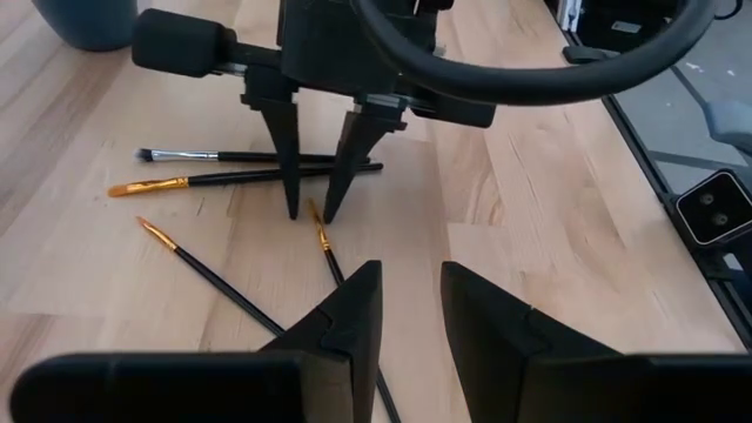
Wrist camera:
Hey, is the thin dark-handled brush at (333, 263) off to the right of your fingertips? Format: JSON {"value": false}
Judging by the photo, is the dark blue plastic cup at (92, 22) left of the gripper fingertips or right of them? Format: JSON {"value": "left"}
For reaching the thin dark-handled brush at (333, 263), does the dark blue plastic cup at (92, 22) go up or down in the picture? Format: JSON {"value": "down"}
Will moving the gripper forward by 4 in overshoot the dark blue plastic cup at (92, 22) at the fingertips? Format: JSON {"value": false}
After a forward step of 5.4 in, would the gripper's fingertips sit beyond the thin dark-handled brush at (333, 263)? Format: JSON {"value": true}
